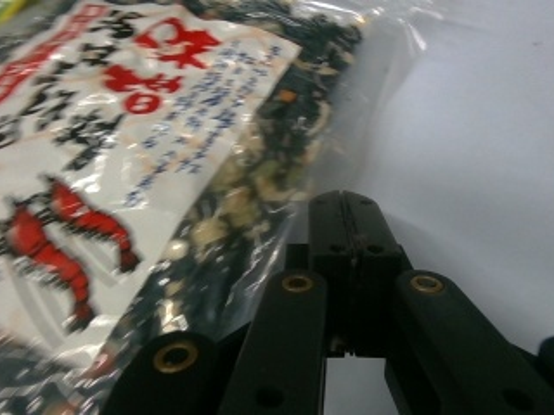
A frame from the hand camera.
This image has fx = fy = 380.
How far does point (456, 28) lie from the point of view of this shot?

5.7 in.

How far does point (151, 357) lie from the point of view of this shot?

2.3 in.

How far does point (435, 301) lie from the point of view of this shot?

2.5 in.

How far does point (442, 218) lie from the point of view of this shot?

4.4 in.

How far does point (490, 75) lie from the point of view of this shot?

5.2 in.

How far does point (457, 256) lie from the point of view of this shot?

4.2 in.

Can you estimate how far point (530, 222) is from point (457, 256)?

1.0 in.

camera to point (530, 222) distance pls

4.2 in.

